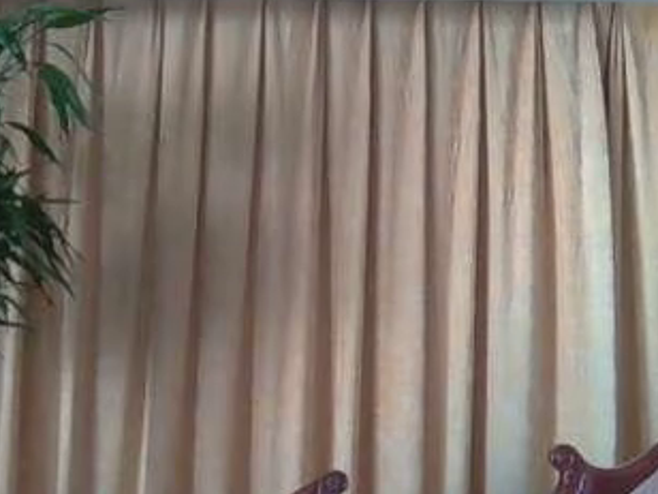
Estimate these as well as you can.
**Question:** Depth reading at the surface at (x=191, y=127) (meters)? Round it. Format: JSON
**Answer:** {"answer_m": 2.7}

**Question:** How much is the distance from the surface at (x=191, y=127) to the surface at (x=614, y=202) (meters)? Round it. Format: JSON
**Answer:** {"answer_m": 1.3}

**Question:** camera to the surface at (x=265, y=88) distance pls
(Unit: meters) Round it. Format: JSON
**Answer:** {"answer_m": 2.7}

**Question:** Distance of the surface at (x=639, y=424) from the lens (meters)? Round it. Format: JSON
**Answer:** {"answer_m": 2.5}

**Question:** Length of the straight line joining the surface at (x=443, y=420) and the surface at (x=349, y=93) (meters)? Round it. Format: JSON
**Answer:** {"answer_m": 1.1}

